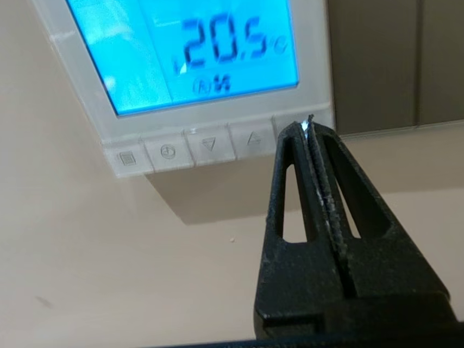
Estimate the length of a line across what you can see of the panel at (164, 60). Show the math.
Physical size ≈ 8.2 cm
Edge pixels: (64, 67), (329, 50)
Apparent size = √((329 - 64)² + (67 - 50)²) = 266 px
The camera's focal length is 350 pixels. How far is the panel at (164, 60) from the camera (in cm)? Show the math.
Depth = focal length × physical size / apparent size = 350 × 8.2 / 266 = 10.8 cm
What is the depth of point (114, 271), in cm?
18.3
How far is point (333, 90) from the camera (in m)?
0.115
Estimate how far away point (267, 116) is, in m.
0.118
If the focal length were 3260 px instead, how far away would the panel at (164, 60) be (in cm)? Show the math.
Depth = focal length × physical size / apparent size = 3260 × 8.2 / 266 = 100.5 cm
